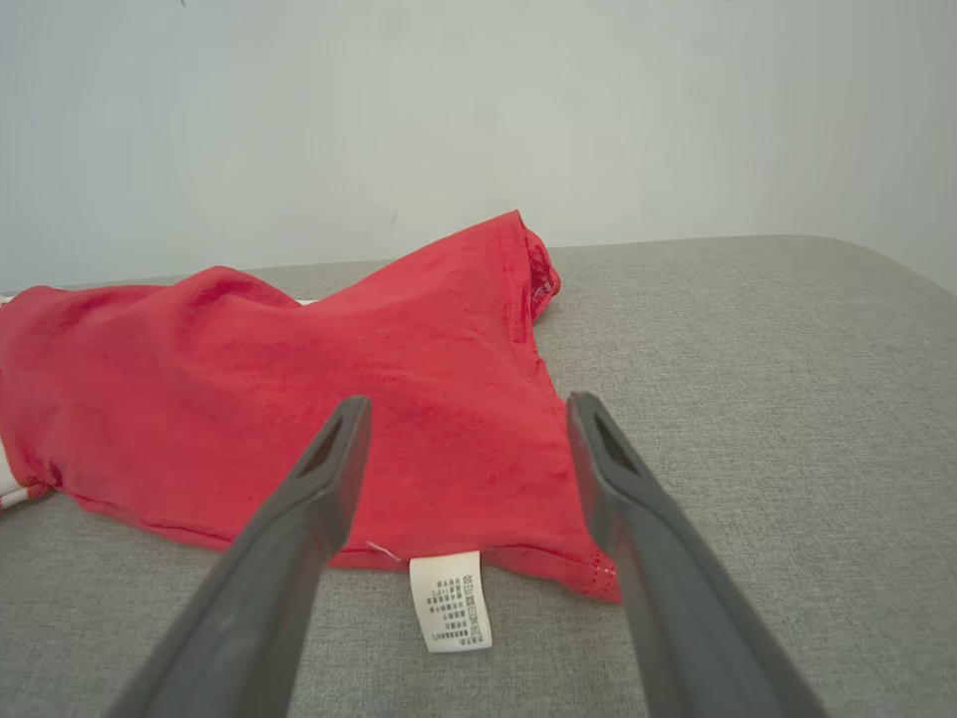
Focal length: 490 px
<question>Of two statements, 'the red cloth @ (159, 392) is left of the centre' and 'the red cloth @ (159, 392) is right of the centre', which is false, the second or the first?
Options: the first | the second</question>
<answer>the second</answer>
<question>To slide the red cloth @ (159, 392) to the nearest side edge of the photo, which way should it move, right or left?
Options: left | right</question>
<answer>left</answer>
